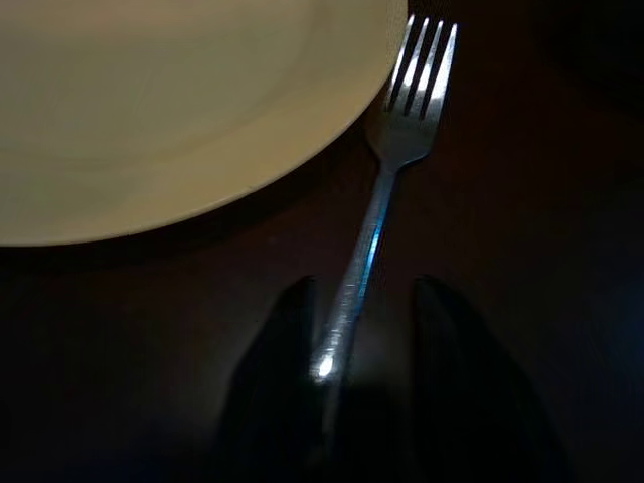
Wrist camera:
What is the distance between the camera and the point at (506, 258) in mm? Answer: 114
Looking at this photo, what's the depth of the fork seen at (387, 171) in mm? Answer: 115
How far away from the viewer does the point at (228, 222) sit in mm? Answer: 115
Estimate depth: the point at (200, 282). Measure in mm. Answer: 106
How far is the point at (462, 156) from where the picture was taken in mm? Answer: 127
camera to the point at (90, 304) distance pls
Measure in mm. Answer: 104
